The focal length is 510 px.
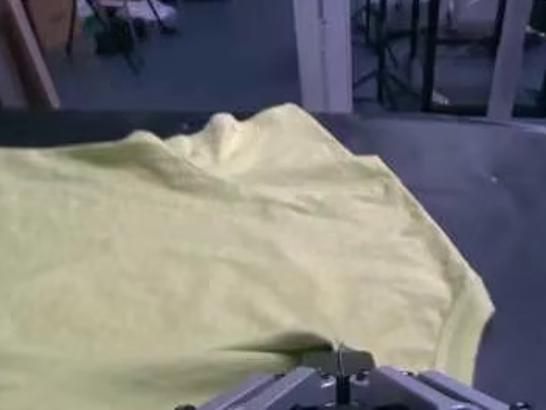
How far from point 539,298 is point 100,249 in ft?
0.912

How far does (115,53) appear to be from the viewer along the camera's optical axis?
3.637 metres

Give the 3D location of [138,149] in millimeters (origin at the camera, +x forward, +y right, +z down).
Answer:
(435, -110, -45)

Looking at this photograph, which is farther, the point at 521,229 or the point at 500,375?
the point at 521,229

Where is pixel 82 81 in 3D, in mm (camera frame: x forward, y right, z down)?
(3179, -1125, -729)

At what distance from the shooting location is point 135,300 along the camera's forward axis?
30.6 cm

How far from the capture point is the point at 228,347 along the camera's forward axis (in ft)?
0.865

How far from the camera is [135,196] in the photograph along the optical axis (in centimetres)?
40.5

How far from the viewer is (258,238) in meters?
0.346

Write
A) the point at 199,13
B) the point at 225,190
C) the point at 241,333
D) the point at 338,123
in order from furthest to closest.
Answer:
the point at 199,13 > the point at 338,123 > the point at 225,190 > the point at 241,333

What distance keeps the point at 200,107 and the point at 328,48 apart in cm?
171.7

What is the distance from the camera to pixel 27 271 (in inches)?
13.35

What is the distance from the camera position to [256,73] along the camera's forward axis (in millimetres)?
3102

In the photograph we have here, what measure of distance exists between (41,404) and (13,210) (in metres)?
0.199

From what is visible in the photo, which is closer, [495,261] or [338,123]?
[495,261]

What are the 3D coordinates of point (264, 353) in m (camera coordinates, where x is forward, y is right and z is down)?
(0.268, -0.004, 0.079)

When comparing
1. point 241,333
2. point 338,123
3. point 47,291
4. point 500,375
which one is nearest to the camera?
point 500,375

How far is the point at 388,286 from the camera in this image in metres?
0.294

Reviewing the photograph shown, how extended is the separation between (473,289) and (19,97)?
1229 mm

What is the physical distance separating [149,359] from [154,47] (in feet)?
12.164

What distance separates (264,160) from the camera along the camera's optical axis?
434 mm

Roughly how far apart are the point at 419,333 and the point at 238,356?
97 millimetres

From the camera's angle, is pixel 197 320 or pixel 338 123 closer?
pixel 197 320
